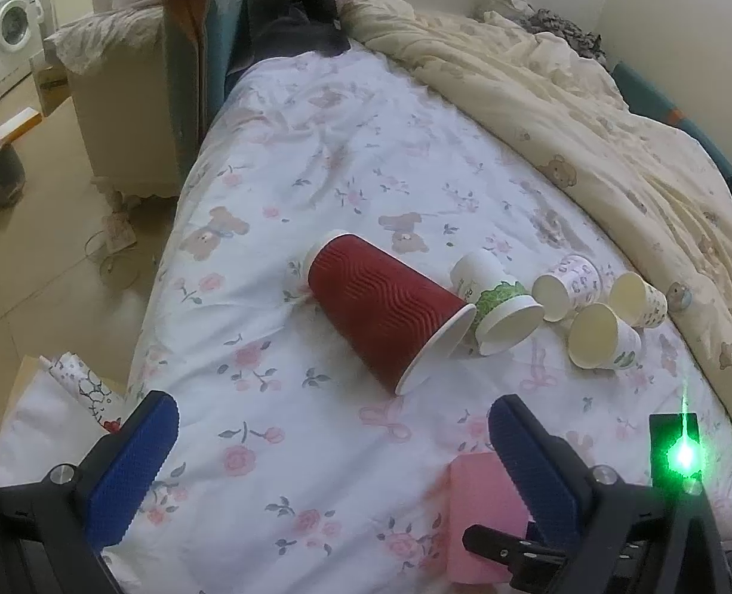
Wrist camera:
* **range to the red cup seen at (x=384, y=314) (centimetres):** 25.2
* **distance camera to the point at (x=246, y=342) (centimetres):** 26.4
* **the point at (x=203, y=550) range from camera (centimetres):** 16.3
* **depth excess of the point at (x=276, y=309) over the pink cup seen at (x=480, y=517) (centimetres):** 8.2
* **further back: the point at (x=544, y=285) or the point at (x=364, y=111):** point at (x=364, y=111)
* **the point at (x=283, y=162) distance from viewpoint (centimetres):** 39.7
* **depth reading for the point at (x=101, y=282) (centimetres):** 75.5
